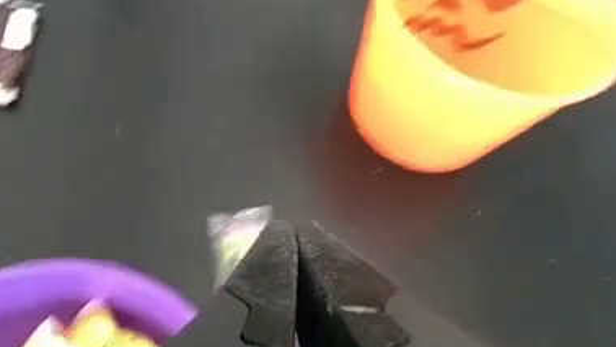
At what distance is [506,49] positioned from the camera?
37.8cm

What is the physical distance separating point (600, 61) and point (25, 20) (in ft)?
1.20

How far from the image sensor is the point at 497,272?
0.36 metres

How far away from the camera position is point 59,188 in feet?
1.05

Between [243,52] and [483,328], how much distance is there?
0.25 meters

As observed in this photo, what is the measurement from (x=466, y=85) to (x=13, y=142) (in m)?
0.28

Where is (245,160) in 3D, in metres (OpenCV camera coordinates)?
(-0.043, -0.009, 0.357)

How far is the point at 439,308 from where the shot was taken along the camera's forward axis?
34.0 cm

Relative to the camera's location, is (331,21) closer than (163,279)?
No

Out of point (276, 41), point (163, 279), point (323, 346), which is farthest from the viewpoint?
point (276, 41)

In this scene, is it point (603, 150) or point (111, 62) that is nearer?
point (111, 62)

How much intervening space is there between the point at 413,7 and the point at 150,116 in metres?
0.20

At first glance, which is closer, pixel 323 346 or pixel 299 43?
pixel 323 346

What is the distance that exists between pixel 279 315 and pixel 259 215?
0.909 ft

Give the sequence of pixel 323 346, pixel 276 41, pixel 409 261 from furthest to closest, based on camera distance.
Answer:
1. pixel 276 41
2. pixel 409 261
3. pixel 323 346

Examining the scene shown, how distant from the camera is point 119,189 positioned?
1.082 ft

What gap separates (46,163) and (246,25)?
0.18 metres

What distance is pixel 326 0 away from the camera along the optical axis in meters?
0.43

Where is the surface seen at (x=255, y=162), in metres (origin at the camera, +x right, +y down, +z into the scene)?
(-0.037, -0.008, 0.358)

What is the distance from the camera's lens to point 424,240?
0.36 m

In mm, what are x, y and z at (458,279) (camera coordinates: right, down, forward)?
(94, 67, 351)

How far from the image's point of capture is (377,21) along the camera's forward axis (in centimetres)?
30.1

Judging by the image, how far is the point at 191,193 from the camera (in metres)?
0.34
